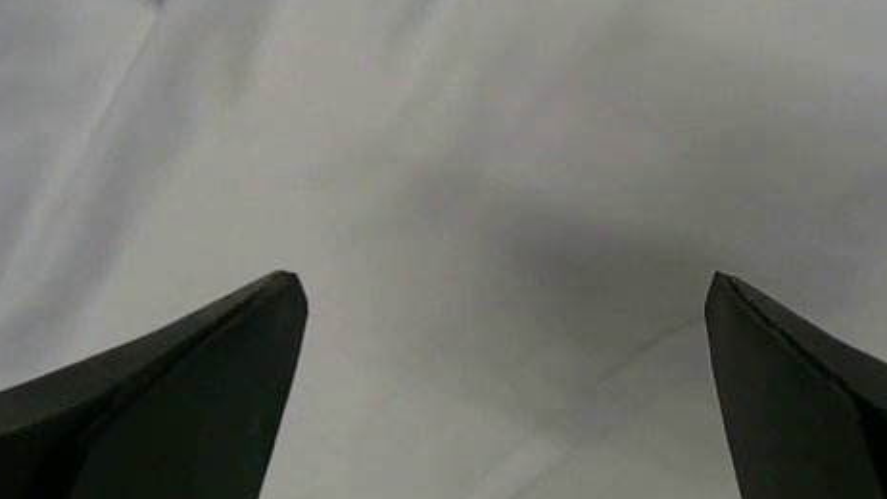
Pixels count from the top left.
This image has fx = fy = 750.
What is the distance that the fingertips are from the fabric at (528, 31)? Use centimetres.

12.1 cm

